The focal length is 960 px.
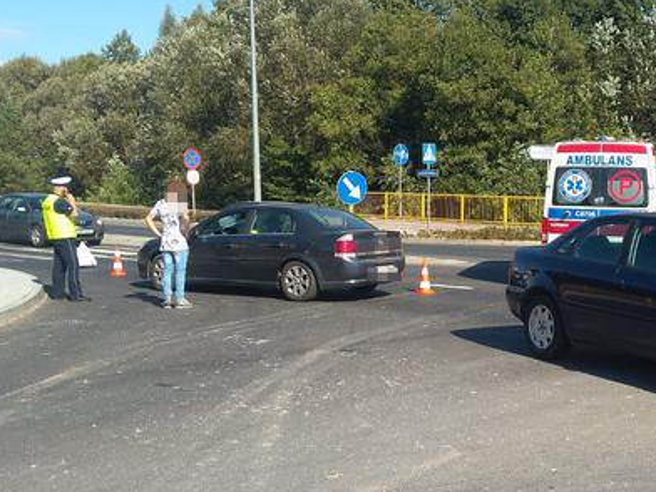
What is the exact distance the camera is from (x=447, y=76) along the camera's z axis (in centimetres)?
4206

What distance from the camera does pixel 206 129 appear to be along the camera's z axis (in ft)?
173

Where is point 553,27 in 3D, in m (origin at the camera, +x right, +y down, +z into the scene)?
(11.70, -11.38, 49.61)

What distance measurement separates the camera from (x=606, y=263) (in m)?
8.56

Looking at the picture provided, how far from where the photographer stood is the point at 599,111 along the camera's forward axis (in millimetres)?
45287

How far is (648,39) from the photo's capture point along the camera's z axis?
4685 cm

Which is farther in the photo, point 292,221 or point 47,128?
point 47,128

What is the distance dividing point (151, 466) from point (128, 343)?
16.1ft

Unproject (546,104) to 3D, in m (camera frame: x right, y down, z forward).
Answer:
(9.47, -6.15, 41.34)

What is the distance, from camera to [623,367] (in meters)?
8.96

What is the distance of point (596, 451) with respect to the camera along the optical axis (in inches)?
243

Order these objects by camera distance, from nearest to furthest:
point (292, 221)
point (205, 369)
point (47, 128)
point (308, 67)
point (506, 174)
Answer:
point (205, 369) → point (292, 221) → point (506, 174) → point (308, 67) → point (47, 128)

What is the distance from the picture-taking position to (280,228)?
47.6ft

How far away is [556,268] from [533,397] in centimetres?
182

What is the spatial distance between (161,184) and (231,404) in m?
51.7

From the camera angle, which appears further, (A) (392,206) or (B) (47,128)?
(B) (47,128)

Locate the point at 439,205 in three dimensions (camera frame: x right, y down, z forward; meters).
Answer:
(4.54, -1.68, 39.19)

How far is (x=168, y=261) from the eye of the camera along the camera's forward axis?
13.5 metres

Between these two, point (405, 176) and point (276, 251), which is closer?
point (276, 251)

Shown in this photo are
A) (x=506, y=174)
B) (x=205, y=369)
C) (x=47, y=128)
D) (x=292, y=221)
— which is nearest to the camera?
(x=205, y=369)

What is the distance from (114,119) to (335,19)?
26.2 m

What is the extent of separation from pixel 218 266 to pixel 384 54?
32110 mm

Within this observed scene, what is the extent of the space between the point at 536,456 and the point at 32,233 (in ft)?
74.1
